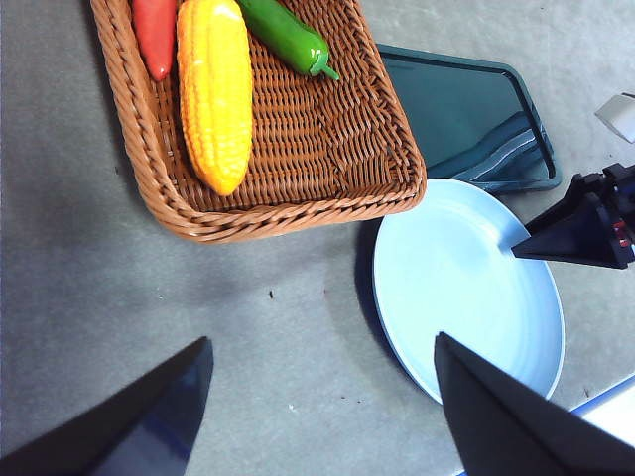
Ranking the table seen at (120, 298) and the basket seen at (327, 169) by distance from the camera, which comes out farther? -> the basket
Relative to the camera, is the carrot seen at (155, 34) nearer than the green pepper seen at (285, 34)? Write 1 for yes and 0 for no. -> 1
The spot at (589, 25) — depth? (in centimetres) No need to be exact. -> ~74cm
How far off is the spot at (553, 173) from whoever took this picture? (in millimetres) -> ~517mm
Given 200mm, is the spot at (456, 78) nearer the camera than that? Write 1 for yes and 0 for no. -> 0
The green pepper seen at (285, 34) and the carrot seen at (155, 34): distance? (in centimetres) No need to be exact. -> ~10cm
